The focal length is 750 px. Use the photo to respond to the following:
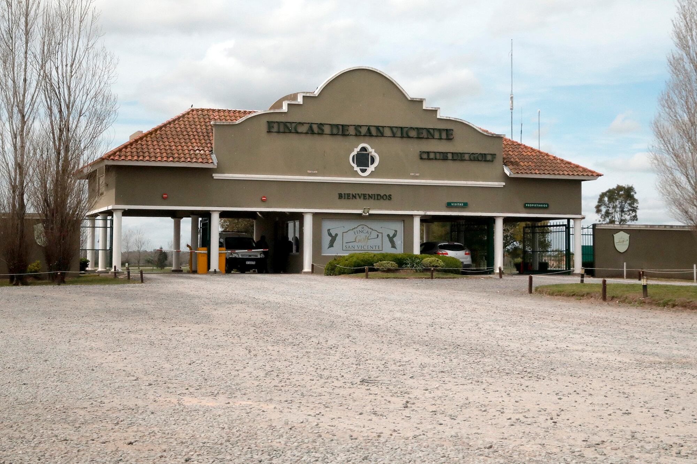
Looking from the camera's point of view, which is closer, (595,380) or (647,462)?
(647,462)

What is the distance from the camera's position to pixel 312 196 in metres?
33.0

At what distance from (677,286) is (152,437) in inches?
719

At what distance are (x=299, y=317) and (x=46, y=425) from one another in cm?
857

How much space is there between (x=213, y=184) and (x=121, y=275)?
5662 mm

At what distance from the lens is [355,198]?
109ft

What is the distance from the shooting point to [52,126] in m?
25.4

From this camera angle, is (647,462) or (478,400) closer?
(647,462)

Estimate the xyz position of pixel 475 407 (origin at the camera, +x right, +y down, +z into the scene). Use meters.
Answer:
(1.23, 1.70, 7.27)

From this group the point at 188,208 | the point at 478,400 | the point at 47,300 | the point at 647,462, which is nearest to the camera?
the point at 647,462

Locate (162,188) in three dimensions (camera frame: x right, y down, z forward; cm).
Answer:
(-772, -179, 3119)

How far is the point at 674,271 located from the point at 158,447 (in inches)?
1094

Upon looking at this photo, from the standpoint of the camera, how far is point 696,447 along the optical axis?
591 cm

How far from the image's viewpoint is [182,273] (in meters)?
33.5

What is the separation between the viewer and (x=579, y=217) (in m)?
35.4

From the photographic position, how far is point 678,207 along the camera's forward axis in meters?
28.4

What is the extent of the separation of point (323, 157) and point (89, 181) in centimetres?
1029

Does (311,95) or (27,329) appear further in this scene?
(311,95)

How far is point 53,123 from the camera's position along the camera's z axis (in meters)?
25.4

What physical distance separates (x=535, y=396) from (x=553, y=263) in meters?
29.7

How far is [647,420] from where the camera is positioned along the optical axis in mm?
6777

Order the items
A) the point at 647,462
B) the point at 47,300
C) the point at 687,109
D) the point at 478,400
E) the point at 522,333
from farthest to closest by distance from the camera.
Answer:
the point at 687,109 → the point at 47,300 → the point at 522,333 → the point at 478,400 → the point at 647,462

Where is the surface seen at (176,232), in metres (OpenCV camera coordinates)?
(-8.74, 0.02, 38.22)
